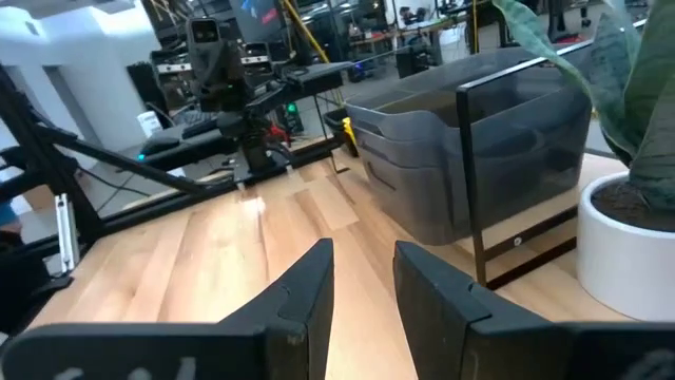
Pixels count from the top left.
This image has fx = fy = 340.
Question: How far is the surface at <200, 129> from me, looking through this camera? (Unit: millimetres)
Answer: 1071 millimetres.

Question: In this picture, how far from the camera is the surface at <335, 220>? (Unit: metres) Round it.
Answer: 0.49 metres.

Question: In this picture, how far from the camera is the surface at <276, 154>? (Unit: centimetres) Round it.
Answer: 77 centimetres.

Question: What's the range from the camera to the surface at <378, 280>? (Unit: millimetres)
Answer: 351 millimetres.

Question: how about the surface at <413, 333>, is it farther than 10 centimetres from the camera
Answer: No.

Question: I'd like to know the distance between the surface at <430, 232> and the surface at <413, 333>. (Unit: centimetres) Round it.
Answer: 25 centimetres.

